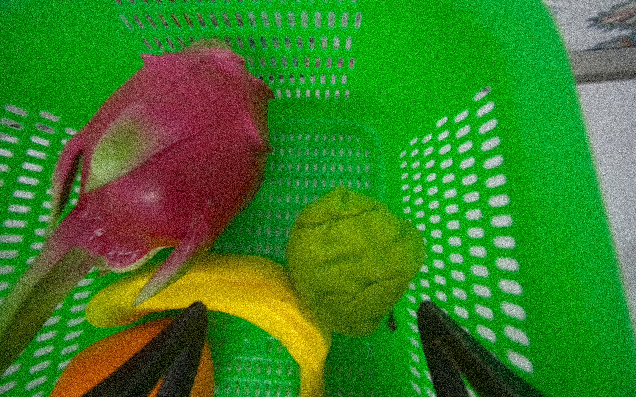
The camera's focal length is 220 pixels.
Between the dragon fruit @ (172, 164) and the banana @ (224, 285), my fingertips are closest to the banana.
